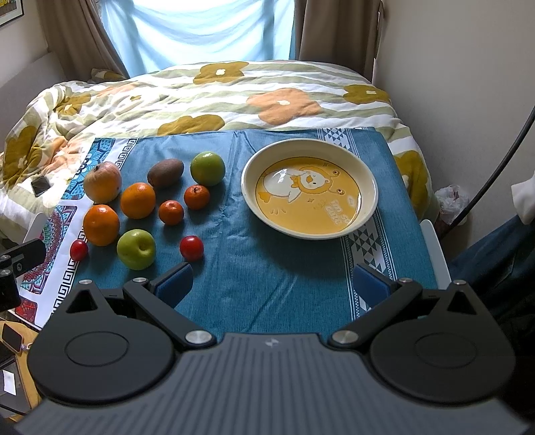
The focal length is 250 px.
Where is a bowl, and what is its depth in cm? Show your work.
Pixel: (311, 189)
Edges: (241, 189), (377, 189)
Size in the image = 377 - 241 = 136 px
Actual size ≈ 20.1 cm
Depth = focal length · actual size / size in the image = 250 · 20.1 / 136 = 36.9 cm
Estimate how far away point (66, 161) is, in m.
0.774
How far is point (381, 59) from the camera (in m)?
1.212
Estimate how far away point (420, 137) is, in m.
0.996
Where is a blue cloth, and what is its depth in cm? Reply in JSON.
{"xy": [259, 278], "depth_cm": 29.8}
